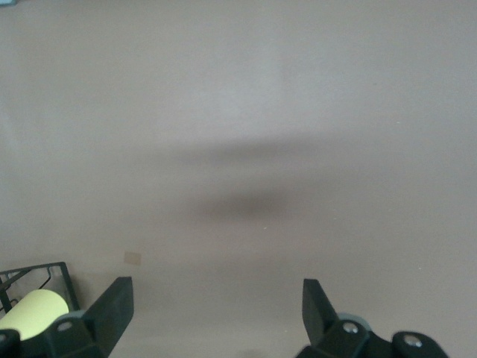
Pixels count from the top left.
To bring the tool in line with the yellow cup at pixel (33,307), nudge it left.
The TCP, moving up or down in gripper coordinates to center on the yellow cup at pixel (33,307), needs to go 15.3 cm down.
